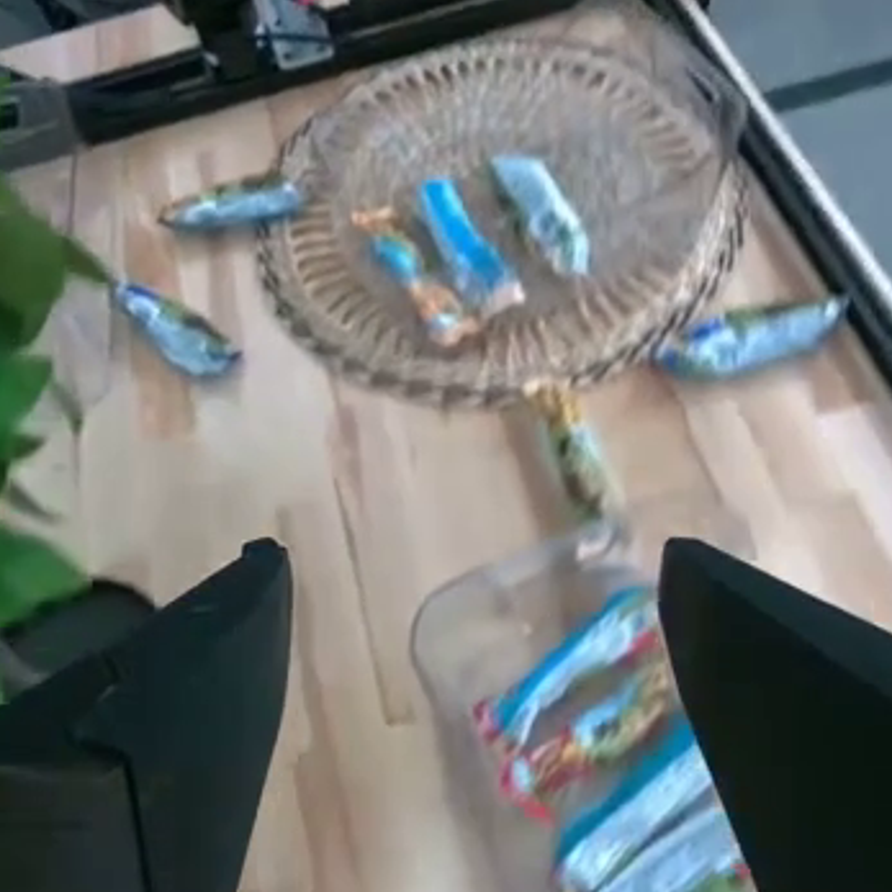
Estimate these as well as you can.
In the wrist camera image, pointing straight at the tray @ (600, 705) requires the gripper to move down.
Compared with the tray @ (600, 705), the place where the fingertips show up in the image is higher.
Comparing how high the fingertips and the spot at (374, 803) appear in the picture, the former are higher.
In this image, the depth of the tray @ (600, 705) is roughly 441 mm.
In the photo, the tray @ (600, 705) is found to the right of the gripper.
